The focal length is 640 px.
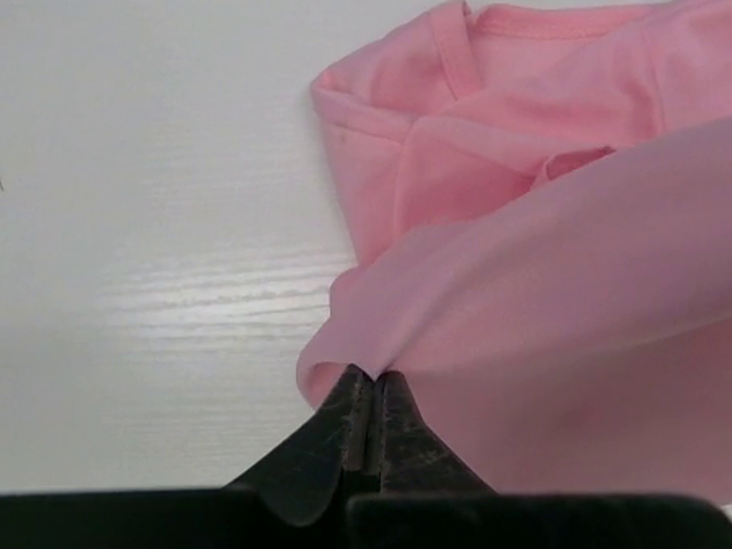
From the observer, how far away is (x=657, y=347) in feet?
0.590

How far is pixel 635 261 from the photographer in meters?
0.174

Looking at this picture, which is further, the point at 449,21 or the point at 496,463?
the point at 449,21

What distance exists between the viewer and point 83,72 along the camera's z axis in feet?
0.985

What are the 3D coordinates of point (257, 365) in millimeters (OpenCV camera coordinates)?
(-48, 41, 287)

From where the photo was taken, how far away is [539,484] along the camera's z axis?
0.193 meters

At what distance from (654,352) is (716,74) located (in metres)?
0.159

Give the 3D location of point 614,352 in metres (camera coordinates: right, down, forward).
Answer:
(0.071, 0.022, 0.176)

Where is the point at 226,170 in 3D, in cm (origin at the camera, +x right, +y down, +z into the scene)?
(-6.2, -4.6, 29.3)

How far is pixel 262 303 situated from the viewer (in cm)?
28.8

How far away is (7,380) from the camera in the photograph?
11.52 inches

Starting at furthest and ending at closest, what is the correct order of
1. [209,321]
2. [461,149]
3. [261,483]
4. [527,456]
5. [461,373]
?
[209,321]
[461,149]
[527,456]
[461,373]
[261,483]

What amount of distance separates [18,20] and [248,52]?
0.106 m

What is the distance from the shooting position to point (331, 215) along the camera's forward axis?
289mm

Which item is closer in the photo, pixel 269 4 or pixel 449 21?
pixel 449 21

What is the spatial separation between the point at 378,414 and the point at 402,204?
6.58 inches

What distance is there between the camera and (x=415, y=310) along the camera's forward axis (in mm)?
160

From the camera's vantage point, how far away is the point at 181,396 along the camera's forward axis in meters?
0.288

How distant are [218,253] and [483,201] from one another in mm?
120

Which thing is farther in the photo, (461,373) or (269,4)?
(269,4)

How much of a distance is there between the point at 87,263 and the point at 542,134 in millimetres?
210

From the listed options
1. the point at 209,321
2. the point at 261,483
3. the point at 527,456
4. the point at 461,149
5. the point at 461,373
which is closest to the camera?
the point at 261,483

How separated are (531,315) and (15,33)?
0.272 metres
